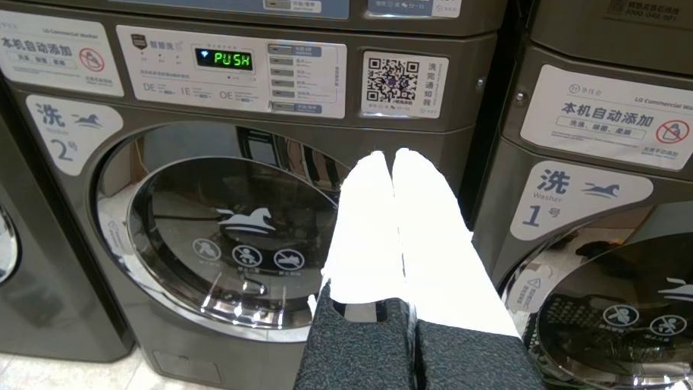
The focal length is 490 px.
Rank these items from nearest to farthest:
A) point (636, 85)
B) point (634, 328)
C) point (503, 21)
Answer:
point (636, 85) → point (503, 21) → point (634, 328)

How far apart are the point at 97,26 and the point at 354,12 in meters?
0.311

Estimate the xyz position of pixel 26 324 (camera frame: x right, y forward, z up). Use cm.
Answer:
(-74.9, 115.7, -30.2)

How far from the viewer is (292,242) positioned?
83.9cm

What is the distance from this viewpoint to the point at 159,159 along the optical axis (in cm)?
73.6

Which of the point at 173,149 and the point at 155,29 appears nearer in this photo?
the point at 155,29

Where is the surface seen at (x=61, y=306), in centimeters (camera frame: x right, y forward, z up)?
(-63.2, 109.6, -24.6)

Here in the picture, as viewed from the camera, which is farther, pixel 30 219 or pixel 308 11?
pixel 30 219

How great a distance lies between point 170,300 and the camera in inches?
37.72

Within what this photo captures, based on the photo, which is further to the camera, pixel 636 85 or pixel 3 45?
pixel 3 45

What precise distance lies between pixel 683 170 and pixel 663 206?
0.065 meters

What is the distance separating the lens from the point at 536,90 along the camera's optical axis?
1.854ft

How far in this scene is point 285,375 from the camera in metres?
1.125

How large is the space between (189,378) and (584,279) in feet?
3.089

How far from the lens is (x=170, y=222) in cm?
84.2

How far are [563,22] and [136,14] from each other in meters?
0.473

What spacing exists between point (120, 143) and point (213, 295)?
367mm

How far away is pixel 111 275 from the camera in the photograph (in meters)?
0.972

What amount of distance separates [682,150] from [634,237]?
0.517 ft

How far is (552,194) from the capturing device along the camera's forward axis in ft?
2.121

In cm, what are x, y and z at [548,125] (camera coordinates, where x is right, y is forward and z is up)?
(24.0, 58.3, 8.3)

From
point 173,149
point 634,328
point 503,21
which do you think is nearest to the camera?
point 503,21

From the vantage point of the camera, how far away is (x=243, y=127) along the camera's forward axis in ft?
2.184
